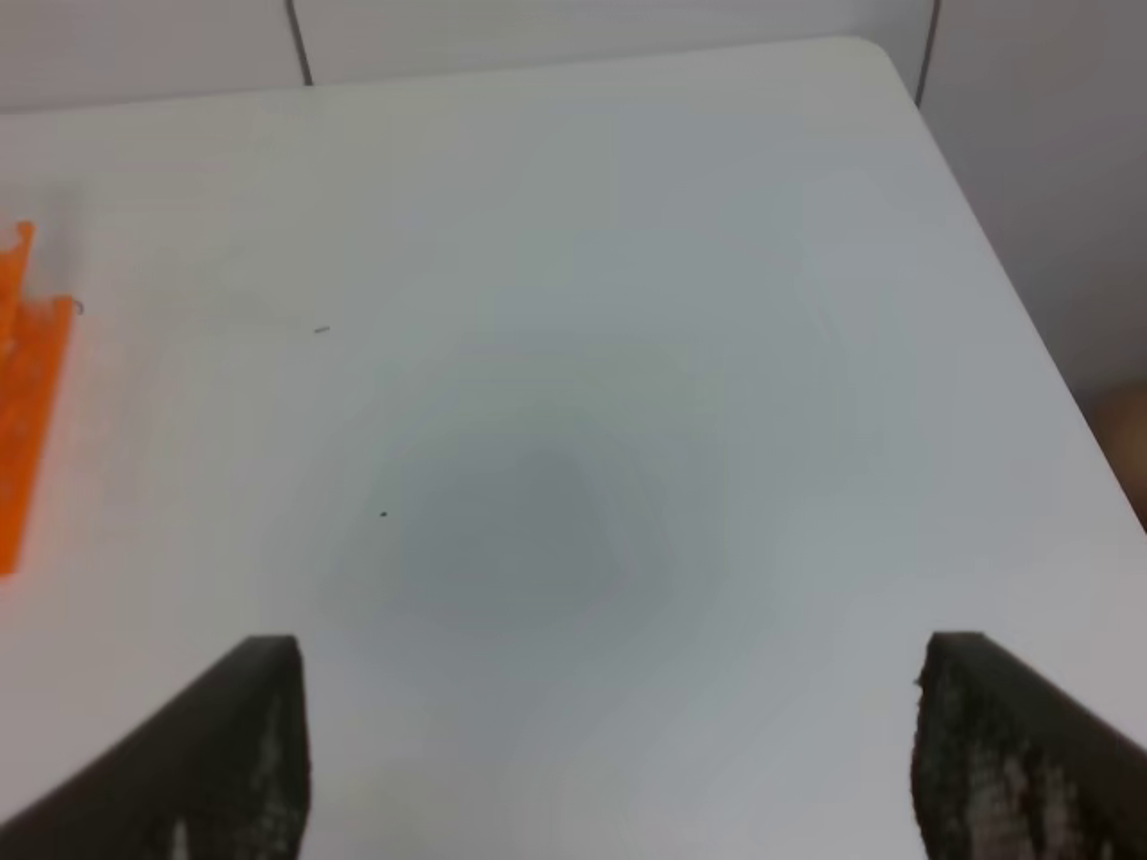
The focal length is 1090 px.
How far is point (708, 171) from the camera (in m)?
0.619
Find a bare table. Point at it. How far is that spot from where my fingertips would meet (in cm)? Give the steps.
Where the fingertips would meet: pixel (599, 703), depth ~ 12.0 cm
Bare table: pixel (592, 359), depth ~ 52.3 cm
Ahead = object depth - fingertip depth = 52.3 - 12.0 = 40.3 cm
Right of the fingertips ~ 0.5 cm
Down from the fingertips ~ -6.5 cm
Distance = sqrt(ahead**2 + right**2 + down**2) = sqrt(40.3**2 + 0.5**2 + (-6.5)**2) = 40.8 cm
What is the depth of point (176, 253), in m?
0.585
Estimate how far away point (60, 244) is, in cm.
59.3
